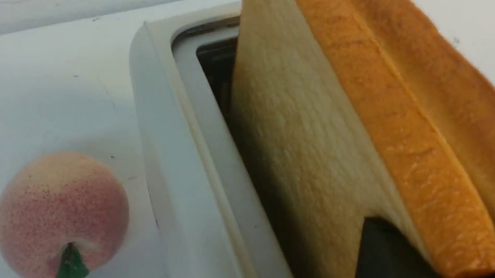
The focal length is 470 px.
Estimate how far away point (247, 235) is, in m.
0.16
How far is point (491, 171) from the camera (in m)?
0.11
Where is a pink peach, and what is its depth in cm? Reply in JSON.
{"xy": [62, 218], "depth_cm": 26.7}
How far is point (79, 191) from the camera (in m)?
0.27
